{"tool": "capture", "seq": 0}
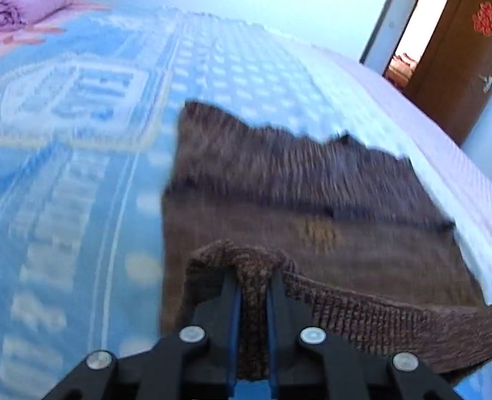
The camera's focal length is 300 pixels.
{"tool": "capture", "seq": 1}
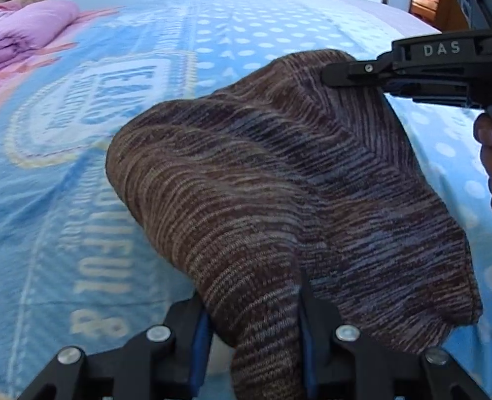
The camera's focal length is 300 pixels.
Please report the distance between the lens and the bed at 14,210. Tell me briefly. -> That's 24.4cm.
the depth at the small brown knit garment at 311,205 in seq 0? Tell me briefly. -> About 33.3cm from the camera.
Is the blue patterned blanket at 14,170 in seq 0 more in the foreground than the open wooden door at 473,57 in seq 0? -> Yes
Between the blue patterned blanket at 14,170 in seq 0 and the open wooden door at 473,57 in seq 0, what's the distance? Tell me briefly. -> Looks like 294.8cm.
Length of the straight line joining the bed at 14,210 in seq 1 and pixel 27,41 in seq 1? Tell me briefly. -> Roughly 71.2cm in a straight line.
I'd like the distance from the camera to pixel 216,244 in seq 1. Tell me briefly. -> Estimated at 11.1cm.
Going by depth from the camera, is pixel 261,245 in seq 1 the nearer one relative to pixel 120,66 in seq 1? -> Yes
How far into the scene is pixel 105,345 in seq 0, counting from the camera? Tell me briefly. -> Roughly 16.6cm from the viewpoint.
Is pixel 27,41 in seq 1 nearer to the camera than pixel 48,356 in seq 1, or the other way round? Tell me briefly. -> Pixel 48,356 in seq 1.
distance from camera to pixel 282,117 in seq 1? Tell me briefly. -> That's 19.1cm.
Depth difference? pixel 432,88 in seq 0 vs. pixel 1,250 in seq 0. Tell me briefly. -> By about 213.7cm.
